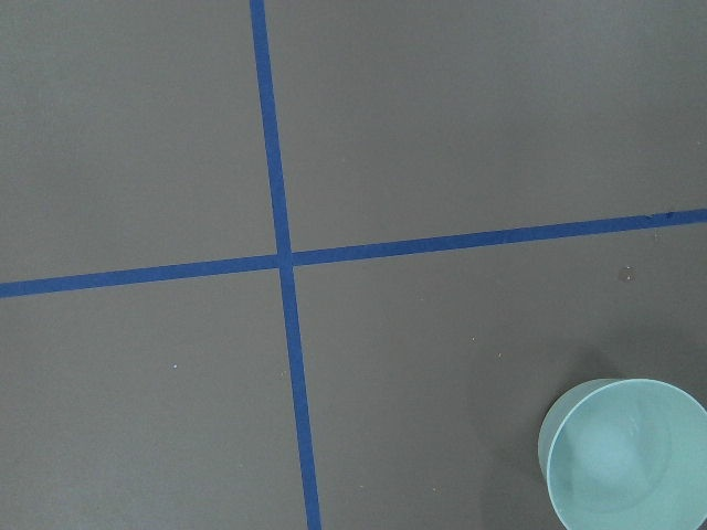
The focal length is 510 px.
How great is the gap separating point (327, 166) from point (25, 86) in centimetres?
21.8

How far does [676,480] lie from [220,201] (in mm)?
383

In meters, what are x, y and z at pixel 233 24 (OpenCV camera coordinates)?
(-0.085, -0.171, 0.361)

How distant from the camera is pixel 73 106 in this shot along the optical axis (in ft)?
1.18

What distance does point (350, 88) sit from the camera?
1.200ft

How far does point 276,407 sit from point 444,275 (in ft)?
0.51

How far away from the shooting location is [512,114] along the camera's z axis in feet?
1.22

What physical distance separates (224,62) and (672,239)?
351mm

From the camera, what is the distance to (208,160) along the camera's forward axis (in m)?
0.36

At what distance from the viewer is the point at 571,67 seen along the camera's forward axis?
0.37 m

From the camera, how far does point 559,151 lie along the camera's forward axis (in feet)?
1.23

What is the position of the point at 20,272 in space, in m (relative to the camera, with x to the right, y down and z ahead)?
(-0.236, 0.004, 0.363)

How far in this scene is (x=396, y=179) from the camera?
37.0cm

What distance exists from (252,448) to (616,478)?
10.67 inches

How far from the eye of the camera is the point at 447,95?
36.9 cm

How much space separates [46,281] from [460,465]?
12.89 inches

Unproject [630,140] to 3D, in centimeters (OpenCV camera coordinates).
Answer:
(20.3, -9.3, 37.6)

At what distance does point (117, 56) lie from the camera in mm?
359
